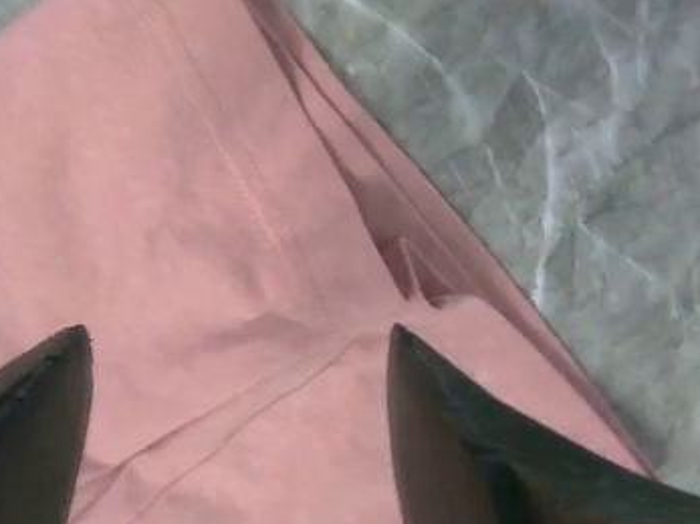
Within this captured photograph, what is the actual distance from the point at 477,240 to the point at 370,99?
0.051 meters

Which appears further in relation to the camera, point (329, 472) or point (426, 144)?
point (329, 472)

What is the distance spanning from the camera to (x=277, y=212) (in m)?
0.228

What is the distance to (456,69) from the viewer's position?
21.7 cm

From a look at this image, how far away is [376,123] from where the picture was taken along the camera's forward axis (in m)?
0.221

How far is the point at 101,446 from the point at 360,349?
9.0 centimetres

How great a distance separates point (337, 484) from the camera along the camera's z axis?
0.836 ft

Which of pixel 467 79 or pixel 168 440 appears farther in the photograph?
pixel 168 440

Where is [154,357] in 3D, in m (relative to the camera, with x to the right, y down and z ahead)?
(-0.061, 0.030, 0.242)

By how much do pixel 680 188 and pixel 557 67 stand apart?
0.159 feet

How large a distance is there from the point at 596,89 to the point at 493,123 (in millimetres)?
28

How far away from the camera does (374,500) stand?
0.841ft

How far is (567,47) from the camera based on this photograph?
21.6 centimetres

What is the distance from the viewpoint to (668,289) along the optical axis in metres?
0.236

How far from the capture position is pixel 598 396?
0.805ft

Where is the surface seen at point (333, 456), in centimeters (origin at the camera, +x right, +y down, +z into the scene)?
(-0.6, 6.1, 25.2)

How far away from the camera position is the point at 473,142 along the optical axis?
22.3 cm

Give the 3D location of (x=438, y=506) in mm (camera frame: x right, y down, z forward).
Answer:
(11, 31, 104)

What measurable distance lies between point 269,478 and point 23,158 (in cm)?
12.6

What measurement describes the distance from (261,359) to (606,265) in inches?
4.09
